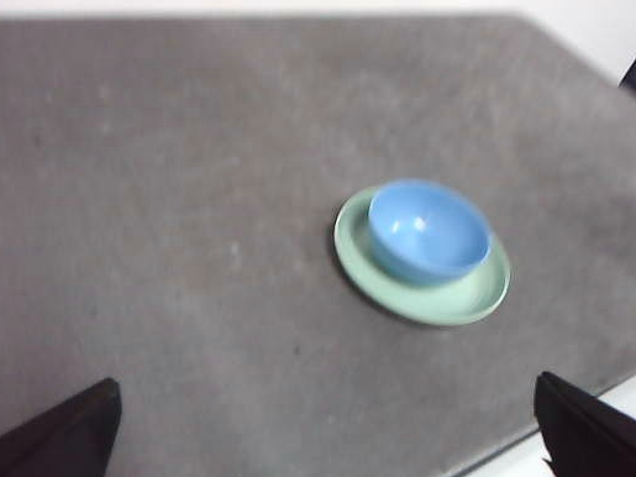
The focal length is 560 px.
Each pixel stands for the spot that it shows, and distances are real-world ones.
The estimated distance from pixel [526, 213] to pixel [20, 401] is 24.3 in.
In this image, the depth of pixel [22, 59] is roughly 28.3 in.
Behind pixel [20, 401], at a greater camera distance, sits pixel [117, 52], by 13.9 in.
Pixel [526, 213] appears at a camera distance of 29.5 in.
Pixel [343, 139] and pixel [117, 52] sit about 12.9 in from each other.
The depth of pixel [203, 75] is 31.1 in.
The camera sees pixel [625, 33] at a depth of 62.6 in.
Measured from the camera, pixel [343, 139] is 30.2 in away.
